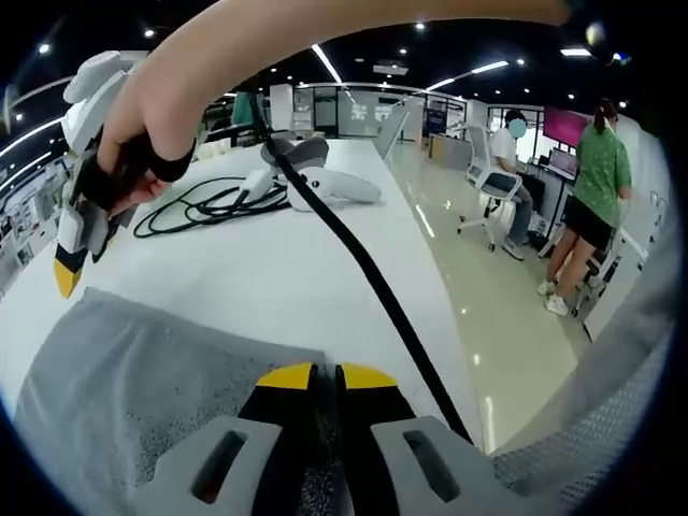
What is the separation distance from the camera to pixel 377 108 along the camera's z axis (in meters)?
5.382

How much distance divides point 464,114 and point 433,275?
7.318 metres

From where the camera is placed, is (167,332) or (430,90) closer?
(167,332)

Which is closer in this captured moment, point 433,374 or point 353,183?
point 433,374

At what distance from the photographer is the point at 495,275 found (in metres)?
1.406

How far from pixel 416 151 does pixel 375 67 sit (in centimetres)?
263.2

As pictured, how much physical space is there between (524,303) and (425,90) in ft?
21.774

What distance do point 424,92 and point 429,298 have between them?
7.266 meters

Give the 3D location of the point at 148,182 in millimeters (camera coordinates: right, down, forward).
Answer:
(-145, -61, 125)

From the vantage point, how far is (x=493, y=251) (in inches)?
65.66

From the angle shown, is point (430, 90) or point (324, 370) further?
point (430, 90)

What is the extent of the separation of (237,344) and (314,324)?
0.183 ft

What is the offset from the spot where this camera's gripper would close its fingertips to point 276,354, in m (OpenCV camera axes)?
(-0.034, 0.008, 0.007)

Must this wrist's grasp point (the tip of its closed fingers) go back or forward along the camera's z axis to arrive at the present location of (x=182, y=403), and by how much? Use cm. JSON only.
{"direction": "back", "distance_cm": 3.2}

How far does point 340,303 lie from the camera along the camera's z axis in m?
0.171

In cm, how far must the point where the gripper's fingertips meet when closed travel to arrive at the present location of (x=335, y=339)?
2.0

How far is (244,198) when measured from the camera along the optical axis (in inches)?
12.68

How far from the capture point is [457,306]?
1203 millimetres

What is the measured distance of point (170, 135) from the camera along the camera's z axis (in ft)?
0.286

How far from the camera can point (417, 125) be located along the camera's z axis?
5.127m

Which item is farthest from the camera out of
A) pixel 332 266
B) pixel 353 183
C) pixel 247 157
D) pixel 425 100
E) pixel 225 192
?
pixel 425 100

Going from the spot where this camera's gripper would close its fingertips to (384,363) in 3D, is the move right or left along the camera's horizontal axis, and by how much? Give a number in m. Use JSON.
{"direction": "right", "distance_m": 0.033}

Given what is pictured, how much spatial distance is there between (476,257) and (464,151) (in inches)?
142.81

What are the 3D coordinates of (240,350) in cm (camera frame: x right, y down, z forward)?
(-6.2, 5.9, 13.1)

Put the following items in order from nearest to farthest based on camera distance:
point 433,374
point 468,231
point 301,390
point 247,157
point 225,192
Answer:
1. point 301,390
2. point 433,374
3. point 225,192
4. point 247,157
5. point 468,231

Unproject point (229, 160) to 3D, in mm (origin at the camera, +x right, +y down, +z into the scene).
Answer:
(-421, -401, 778)

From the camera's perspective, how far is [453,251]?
168.1cm
